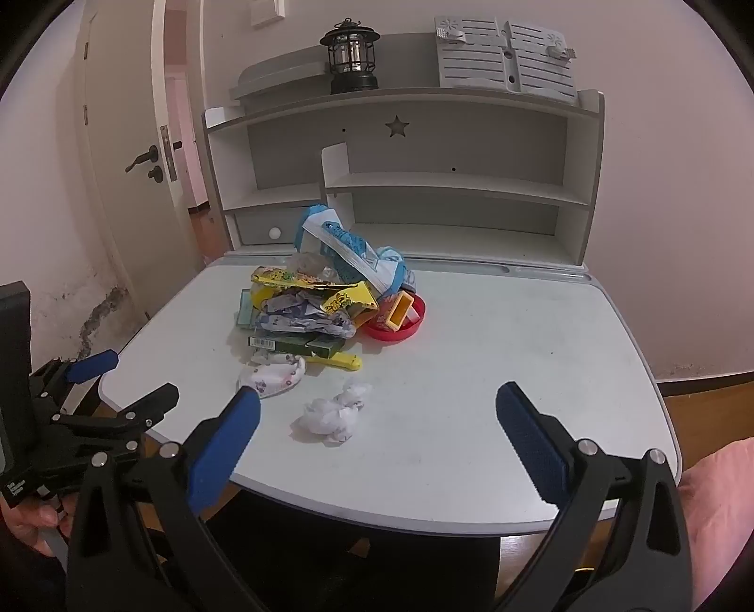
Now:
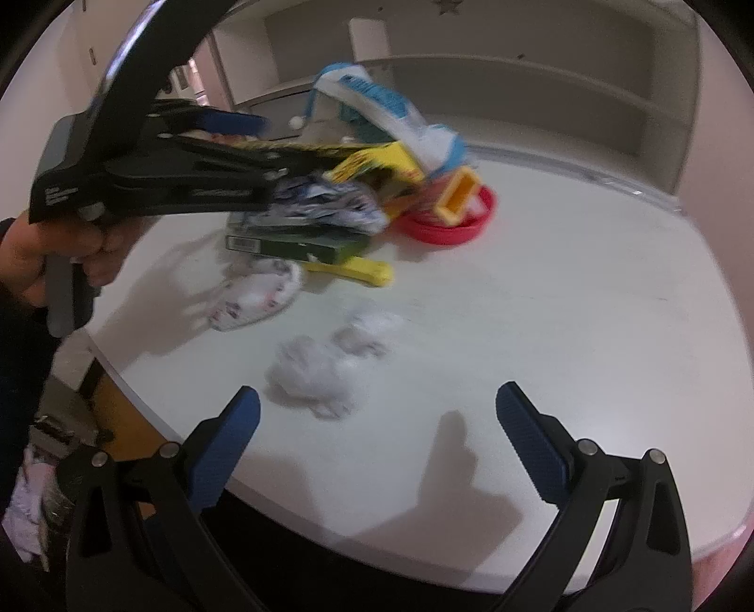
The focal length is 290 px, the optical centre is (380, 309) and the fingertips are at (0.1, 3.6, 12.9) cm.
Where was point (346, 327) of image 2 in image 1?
[342, 392]
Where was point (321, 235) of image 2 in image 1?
[315, 338]
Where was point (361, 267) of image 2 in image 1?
[342, 358]
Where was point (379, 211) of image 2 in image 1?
[351, 324]
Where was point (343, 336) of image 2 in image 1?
[340, 398]
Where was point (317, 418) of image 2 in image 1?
[326, 446]
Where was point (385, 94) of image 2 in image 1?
[352, 238]
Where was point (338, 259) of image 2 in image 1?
[329, 354]
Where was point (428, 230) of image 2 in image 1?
[381, 333]
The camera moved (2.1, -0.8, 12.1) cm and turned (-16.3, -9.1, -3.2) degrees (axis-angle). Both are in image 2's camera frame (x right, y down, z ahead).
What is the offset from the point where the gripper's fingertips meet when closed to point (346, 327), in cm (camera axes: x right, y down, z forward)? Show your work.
Same point in image 1: (342, 392)
Lens distortion: small
Without the rotation = (342, 392) rotated by (16.3, 9.1, 3.2) degrees = (387, 306)
Parallax in x = 387 - 346 = 41 px
Pixels from centre = 387 - 380 = 7 px
Depth = (focal length · move right - pixels from centre · move ahead) / parallax = (290 · 2.1 - 7 · 12.1) / 41 = (609 - 84.7) / 41 = 524.3 / 41 = 12.8 cm
Right of the camera = (x - centre x) · depth / focal length = (346 - 380) · 12.8 / 290 = -1.5 cm
Down from the camera = (y - centre y) · depth / focal length = (327 - 309) · 12.8 / 290 = 0.8 cm
Offset = (right, down, depth) - fingertips = (-1.5, 0.8, 12.8) - (0.1, 3.6, 12.9) = (-1.6, -2.8, -0.1) cm
Would closing now pinch that exact spot? no
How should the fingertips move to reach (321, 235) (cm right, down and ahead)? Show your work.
Same point in image 1: (315, 338)
Lens distortion: small
Without the rotation = (315, 338) rotated by (16.3, 9.1, 3.2) degrees = (363, 253)
Parallax in x = 363 - 321 = 42 px
Pixels from centre = 363 - 380 = -17 px
Depth = (focal length · move right - pixels from centre · move ahead) / parallax = (290 · 2.1 - (-17) · 12.1) / 42 = (609 - (-205.7)) / 42 = 814.7 / 42 = 19.4 cm
Right of the camera ≈ -4.1 cm
Down from the camera ≈ -5.1 cm
Offset = (right, down, depth) - fingertips = (-4.1, -5.1, 19.4) - (0.1, 3.6, 12.9) = (-4.2, -8.7, 6.5) cm
Would closing now pinch that exact spot? no
